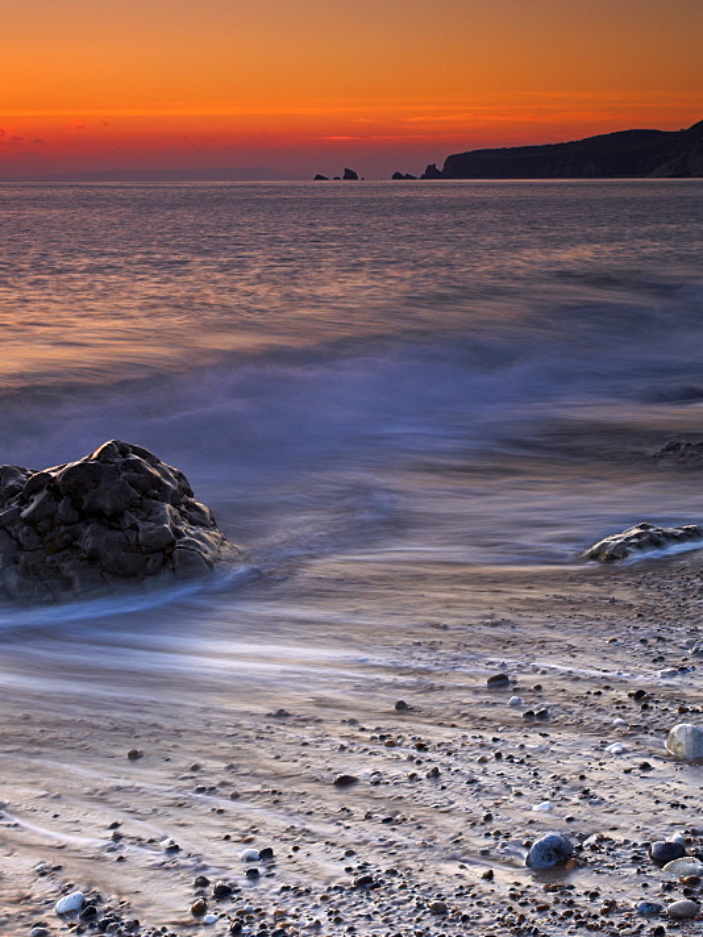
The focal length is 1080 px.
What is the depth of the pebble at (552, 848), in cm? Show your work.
Opposite edges: (527, 853), (574, 853)
Real size ≈ 12.5 cm
Size in the image = 574 − 527 = 47 px
Distance from the camera = focal length × real size ÷ size in the image = 1080 × 12.5 ÷ 47 = 287.2 cm
